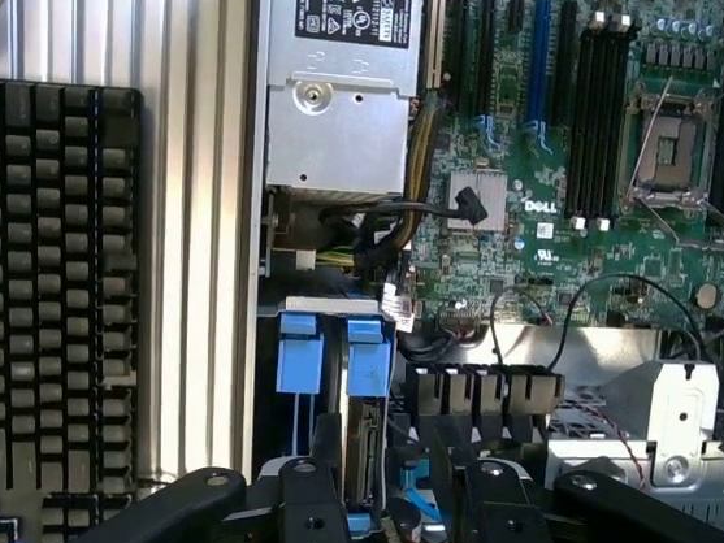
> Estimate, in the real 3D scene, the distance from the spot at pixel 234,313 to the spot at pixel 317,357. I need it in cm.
16.1 centimetres
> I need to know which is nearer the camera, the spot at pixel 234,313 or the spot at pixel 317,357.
the spot at pixel 317,357
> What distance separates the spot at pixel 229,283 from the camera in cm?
38.6 centimetres
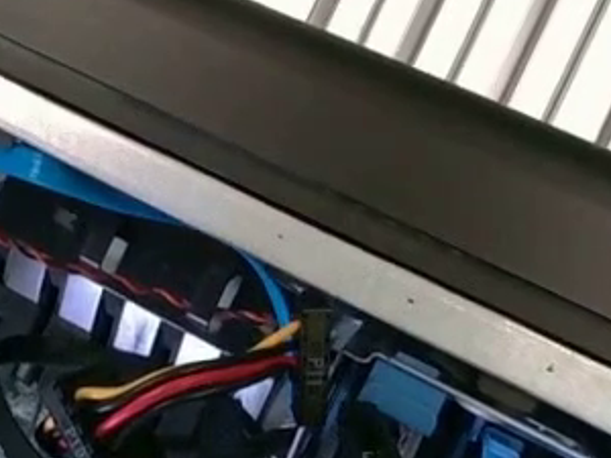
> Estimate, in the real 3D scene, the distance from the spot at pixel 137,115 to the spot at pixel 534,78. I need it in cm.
21.1 centimetres
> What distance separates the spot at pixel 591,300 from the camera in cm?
15.2 centimetres
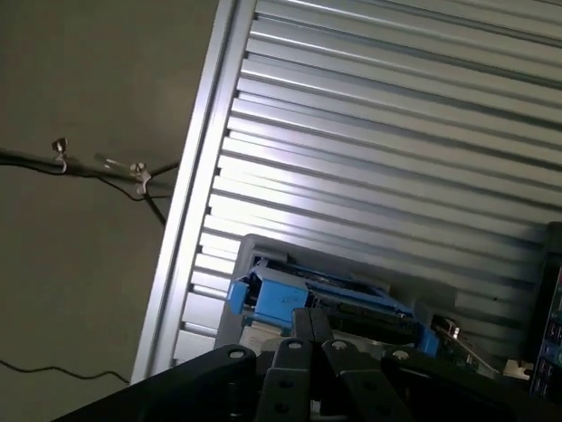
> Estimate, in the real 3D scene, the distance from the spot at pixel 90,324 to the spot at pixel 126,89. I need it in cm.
81.8 centimetres
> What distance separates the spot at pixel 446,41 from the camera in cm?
35.6 centimetres
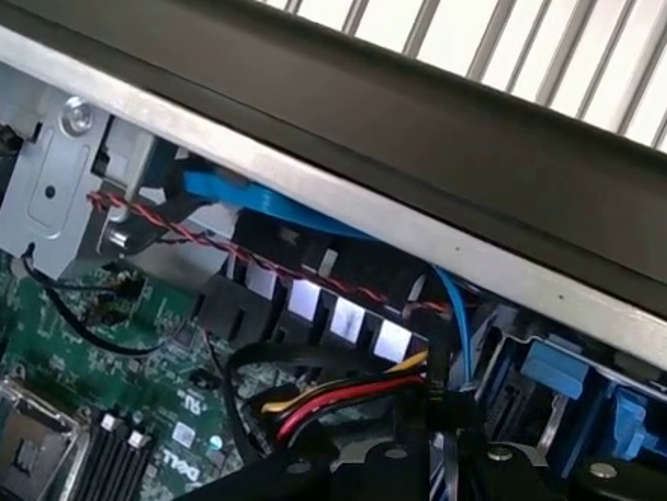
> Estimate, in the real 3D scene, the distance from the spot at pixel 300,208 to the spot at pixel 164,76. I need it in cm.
5.8 centimetres
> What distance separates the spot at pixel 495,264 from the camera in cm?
14.8 centimetres
